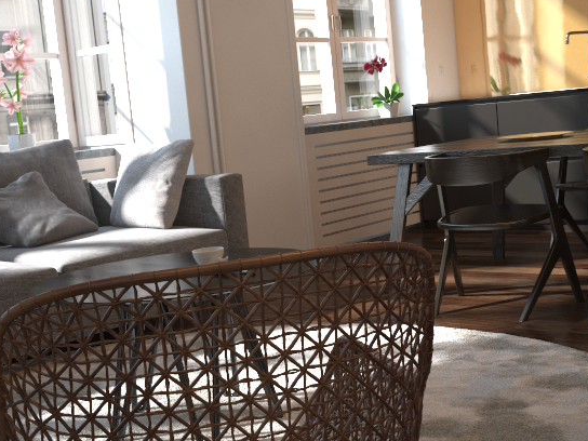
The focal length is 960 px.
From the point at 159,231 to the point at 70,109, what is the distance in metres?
1.62

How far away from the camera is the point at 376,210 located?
20.9 feet

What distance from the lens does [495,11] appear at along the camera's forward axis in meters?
6.93

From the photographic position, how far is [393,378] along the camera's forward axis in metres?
1.45

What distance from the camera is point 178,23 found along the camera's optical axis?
499 centimetres

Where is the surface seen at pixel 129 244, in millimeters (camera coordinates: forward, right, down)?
(4063, -702, 103)

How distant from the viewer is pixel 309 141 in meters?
5.81

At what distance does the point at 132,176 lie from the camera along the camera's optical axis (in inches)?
180

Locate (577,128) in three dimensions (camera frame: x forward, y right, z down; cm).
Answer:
(593, 175, -57)

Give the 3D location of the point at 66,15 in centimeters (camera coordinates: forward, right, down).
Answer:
(556, -133, -119)

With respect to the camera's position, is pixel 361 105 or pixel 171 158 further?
pixel 361 105

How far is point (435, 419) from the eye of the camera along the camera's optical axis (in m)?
2.70

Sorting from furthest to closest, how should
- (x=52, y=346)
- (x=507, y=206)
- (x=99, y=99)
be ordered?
(x=99, y=99) > (x=507, y=206) > (x=52, y=346)

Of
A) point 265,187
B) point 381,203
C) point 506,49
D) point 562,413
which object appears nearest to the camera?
point 562,413

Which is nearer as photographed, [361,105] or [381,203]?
[381,203]

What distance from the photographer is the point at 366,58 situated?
5300cm

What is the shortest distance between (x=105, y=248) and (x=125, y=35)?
171 centimetres

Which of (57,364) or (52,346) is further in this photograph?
(57,364)

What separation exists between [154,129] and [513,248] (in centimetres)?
219

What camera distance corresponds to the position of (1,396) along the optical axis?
1319 millimetres

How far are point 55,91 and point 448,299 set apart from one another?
30.0 m

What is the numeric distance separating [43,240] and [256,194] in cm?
160

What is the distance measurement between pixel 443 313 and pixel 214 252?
1.64 metres
